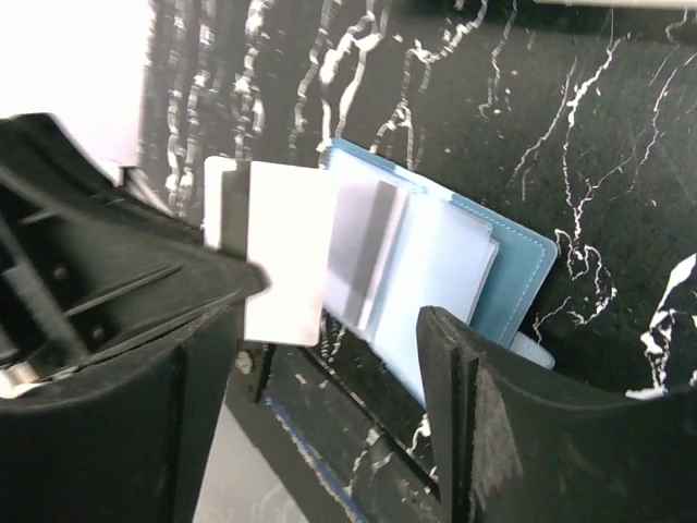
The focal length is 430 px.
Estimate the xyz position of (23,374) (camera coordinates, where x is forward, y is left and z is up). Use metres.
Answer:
(0.161, 0.124, -0.041)

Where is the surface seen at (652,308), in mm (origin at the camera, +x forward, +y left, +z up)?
(152, -109, -16)

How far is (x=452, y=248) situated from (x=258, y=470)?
297 mm

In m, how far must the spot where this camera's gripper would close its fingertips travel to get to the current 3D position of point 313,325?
0.053

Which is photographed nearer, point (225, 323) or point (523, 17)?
point (225, 323)

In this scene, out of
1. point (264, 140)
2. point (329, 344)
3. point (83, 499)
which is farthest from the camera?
point (264, 140)

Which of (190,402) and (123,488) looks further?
(190,402)

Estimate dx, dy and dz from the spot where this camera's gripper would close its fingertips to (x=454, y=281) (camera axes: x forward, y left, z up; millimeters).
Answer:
(45, -56, 9)

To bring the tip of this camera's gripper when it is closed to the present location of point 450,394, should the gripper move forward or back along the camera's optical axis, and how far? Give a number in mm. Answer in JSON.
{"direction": "back", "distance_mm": 43}

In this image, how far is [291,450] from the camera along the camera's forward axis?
0.337 m

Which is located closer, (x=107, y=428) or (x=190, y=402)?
(x=107, y=428)

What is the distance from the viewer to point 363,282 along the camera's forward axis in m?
0.245

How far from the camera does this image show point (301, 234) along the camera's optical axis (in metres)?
0.184

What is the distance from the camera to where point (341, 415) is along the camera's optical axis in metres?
0.293

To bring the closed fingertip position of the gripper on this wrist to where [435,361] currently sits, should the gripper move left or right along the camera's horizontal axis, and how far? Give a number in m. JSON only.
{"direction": "right", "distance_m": 0.033}

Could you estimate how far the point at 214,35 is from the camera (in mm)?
378

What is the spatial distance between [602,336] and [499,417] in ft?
0.376

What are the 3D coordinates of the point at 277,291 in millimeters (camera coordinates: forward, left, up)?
(194, 33, -12)

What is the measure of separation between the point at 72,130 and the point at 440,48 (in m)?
0.505

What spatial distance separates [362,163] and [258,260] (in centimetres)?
8.9

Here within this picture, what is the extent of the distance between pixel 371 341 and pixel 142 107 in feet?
1.515

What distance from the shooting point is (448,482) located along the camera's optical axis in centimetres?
10.9

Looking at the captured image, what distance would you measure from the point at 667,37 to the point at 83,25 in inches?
22.08

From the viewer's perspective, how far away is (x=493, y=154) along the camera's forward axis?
0.192 metres

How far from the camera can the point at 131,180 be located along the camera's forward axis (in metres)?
0.590

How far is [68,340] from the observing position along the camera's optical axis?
0.172 m

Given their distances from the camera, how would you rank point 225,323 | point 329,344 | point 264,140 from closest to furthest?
point 225,323 < point 329,344 < point 264,140
